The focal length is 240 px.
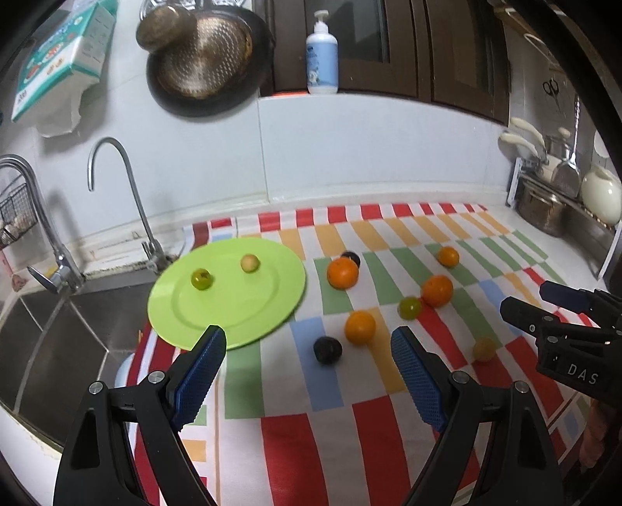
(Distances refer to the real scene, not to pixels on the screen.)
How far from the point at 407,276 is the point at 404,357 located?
0.246 meters

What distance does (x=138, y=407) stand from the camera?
0.165 ft

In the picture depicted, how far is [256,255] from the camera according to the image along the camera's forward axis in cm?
36.4

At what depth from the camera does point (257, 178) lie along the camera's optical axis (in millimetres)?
431

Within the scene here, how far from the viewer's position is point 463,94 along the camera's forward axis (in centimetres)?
42.0

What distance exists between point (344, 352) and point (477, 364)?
151 millimetres

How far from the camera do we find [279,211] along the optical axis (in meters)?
0.461

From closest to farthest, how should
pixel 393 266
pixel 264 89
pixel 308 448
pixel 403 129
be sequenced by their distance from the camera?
pixel 308 448 < pixel 393 266 < pixel 264 89 < pixel 403 129

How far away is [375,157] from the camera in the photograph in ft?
1.460

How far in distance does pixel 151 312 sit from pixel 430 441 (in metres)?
0.338

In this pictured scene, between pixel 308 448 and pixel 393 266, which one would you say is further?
pixel 393 266

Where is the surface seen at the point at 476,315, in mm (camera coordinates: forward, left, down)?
(248, -216, 65)

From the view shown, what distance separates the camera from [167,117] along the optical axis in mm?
319

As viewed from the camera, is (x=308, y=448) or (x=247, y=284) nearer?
(x=308, y=448)

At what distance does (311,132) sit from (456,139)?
0.357 metres

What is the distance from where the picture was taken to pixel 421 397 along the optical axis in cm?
7.3

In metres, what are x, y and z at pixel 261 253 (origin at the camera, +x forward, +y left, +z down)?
(0.365, 0.072, -0.017)
